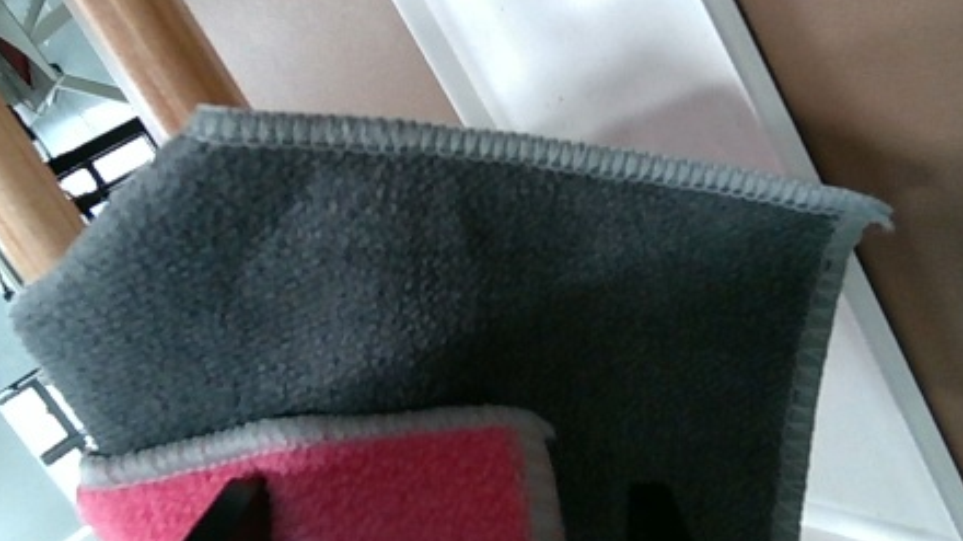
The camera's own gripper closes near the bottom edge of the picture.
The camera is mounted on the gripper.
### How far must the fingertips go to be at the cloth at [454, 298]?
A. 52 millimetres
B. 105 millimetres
A

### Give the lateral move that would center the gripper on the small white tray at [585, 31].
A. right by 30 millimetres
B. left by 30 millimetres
A

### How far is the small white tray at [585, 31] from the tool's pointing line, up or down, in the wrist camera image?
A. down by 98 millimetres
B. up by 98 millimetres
B

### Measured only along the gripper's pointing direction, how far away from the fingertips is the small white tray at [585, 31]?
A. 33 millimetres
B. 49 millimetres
B

